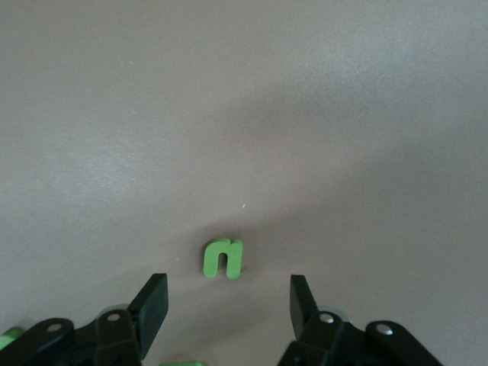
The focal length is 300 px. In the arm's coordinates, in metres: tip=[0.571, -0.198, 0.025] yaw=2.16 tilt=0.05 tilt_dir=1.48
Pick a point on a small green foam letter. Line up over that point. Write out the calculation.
Small green foam letter: at (234, 258)
Going straight down, the gripper lands at: (228, 278)
Error right in the image ≈ 0.004 m
Error up in the image ≈ 0.013 m
Image right, in the arm's axes = (cos(yaw), sin(yaw)) = (cos(2.16), sin(2.16)) = (-0.556, 0.831)
Image up, in the arm's axes = (-sin(yaw), cos(yaw)) = (-0.831, -0.556)
Move = error right · image right + error up · image up = 0.004 · (-0.556, 0.831) + 0.013 · (-0.831, -0.556) = (-0.013, -0.004) m
Goal = tip + move = (0.571, -0.198) + (-0.013, -0.004) = (0.558, -0.202) m
Length of the move = √((-0.013)² + (-0.004)²) = 0.014 m
Lined up before moving (within 0.02 m)? 0.014 < 0.02, so yes
